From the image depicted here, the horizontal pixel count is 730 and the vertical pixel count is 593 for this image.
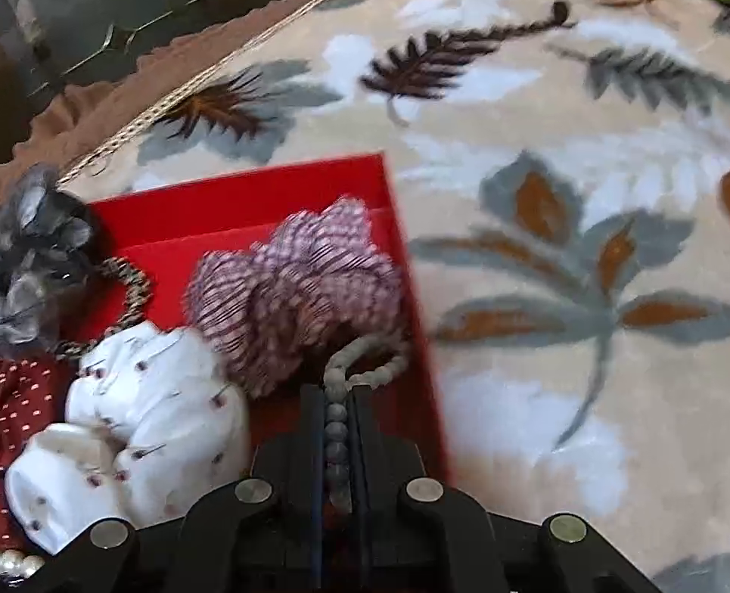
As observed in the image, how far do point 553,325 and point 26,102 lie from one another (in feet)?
2.405

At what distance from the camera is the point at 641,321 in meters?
0.179

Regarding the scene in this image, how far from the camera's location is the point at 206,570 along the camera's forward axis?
0.058 meters

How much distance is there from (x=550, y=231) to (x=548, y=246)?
1.0 centimetres

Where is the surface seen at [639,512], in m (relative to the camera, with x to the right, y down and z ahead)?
(0.099, 0.077, 0.132)

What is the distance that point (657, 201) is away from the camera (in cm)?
21.7

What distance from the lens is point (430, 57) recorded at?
0.306 meters

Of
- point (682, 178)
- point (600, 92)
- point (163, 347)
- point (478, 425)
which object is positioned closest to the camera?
point (163, 347)

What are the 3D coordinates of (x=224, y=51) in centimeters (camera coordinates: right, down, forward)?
(-12.1, -21.6, 35.4)

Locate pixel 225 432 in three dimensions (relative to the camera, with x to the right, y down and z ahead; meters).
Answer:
(-0.038, 0.038, 0.121)

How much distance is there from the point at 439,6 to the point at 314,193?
0.261m

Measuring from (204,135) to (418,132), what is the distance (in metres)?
0.145

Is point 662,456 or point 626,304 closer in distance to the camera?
point 662,456

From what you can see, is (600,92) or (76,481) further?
(600,92)

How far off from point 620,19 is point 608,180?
21.1 centimetres

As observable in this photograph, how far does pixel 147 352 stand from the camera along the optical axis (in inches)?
5.24

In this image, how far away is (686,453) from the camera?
0.461 feet

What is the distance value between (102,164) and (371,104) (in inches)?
7.61

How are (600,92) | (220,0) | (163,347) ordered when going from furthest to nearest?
(220,0) > (600,92) > (163,347)

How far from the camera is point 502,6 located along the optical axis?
13.25 inches

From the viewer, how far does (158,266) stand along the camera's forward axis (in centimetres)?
21.5

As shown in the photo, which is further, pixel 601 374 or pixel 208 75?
pixel 208 75

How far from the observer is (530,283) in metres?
0.196
